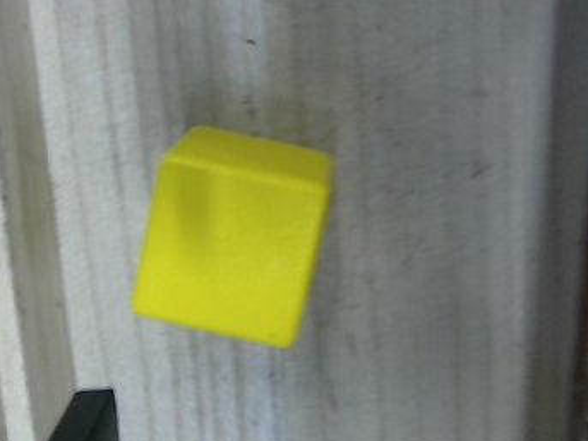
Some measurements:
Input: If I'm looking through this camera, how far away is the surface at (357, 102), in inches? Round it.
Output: It's 10 in away.
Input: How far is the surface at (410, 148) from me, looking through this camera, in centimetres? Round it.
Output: About 25 cm.
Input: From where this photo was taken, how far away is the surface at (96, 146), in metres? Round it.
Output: Looks like 0.26 m.
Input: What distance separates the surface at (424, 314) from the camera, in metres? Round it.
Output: 0.27 m or so.
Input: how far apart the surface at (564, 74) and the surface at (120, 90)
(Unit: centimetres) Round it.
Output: It comes to 14 cm.
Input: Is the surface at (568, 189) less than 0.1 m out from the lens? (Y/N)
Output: N
